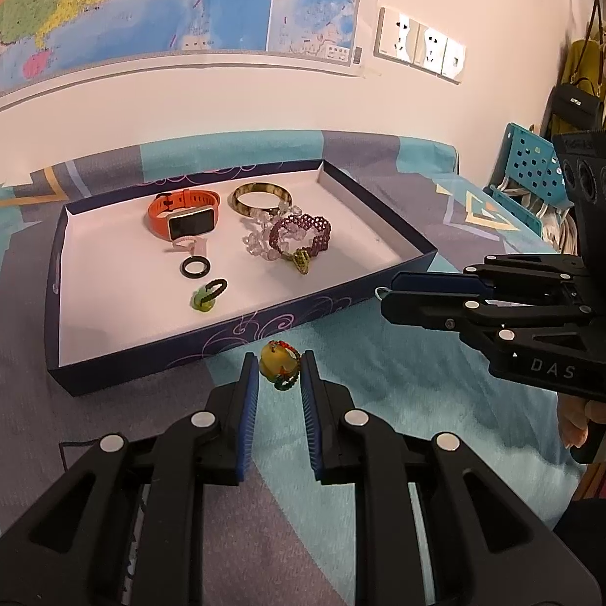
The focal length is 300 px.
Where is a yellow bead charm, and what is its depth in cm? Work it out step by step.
Location: (275, 363)
Edges: (266, 378), (294, 349)
Size in the image = sqrt((294 - 266)^2 + (378 - 349)^2) = 40 px
True size: about 1.7 cm
Distance = focal length * true size / size in the image = 300 * 1.7 / 40 = 12.8 cm
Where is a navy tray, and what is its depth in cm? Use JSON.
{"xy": [196, 346], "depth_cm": 16.3}
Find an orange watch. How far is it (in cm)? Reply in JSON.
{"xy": [184, 214], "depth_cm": 23.7}
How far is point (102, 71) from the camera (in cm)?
22.8
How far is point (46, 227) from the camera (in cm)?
24.5
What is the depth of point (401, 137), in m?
0.47
